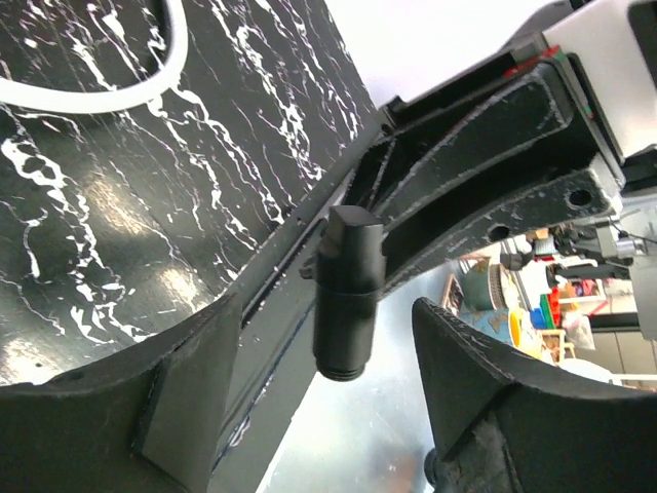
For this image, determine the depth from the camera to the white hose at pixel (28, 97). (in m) 0.250 m
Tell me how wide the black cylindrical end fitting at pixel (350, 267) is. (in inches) 0.9 in
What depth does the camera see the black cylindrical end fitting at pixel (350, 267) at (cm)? 13.3 cm
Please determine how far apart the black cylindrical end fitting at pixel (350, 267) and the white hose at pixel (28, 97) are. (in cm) 25.1 cm
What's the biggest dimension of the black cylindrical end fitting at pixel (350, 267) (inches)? 2.6 in
